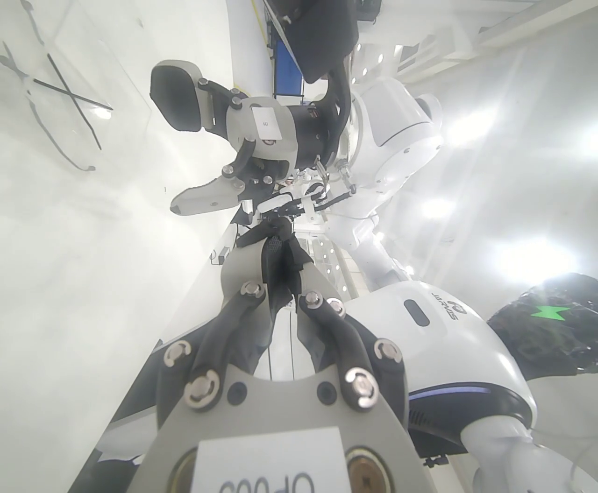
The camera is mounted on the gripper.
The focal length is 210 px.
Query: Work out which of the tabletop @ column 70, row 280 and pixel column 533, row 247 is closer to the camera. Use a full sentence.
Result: Of the two, the tabletop @ column 70, row 280 and pixel column 533, row 247, the one nearest the camera is the tabletop @ column 70, row 280.
